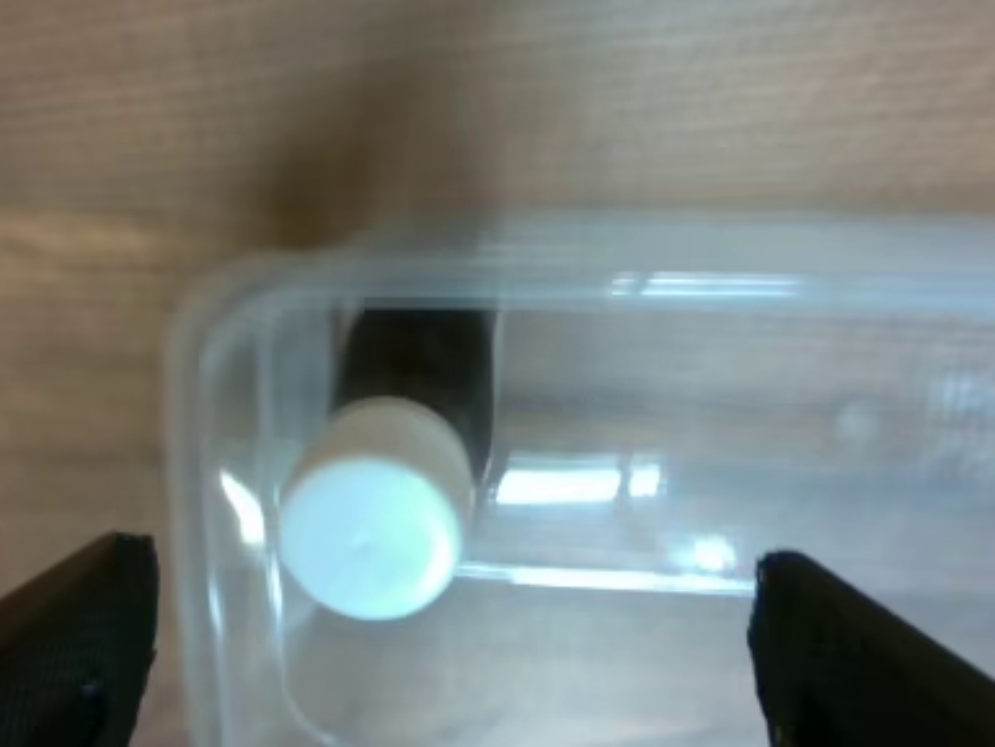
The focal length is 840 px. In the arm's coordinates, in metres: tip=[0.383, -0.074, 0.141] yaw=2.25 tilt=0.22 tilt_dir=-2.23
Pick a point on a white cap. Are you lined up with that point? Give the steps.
White cap: at (381, 489)
Spot straight below the gripper: (456, 460)
Gap right in the picture ≈ -0.011 m
Gap up in the picture ≈ -0.003 m
Picture right, in the arm's axes = (cos(yaw), sin(yaw)) = (cos(2.25), sin(2.25)) = (-0.628, 0.778)
Picture up, in the arm's axes = (-sin(yaw), cos(yaw)) = (-0.778, -0.628)
Move = gap right * picture right + gap up * picture up = -0.011 * (-0.628, 0.778) + (-0.003) * (-0.778, -0.628) = (0.009, -0.007) m
New position = tip + move = (0.383, -0.074) + (0.009, -0.007) = (0.392, -0.081) m
Length of the move = sqrt(0.009^2 + (-0.007)^2) = 0.011 m
Lined up (within 0.02 m)? 0.011 < 0.02, so yes
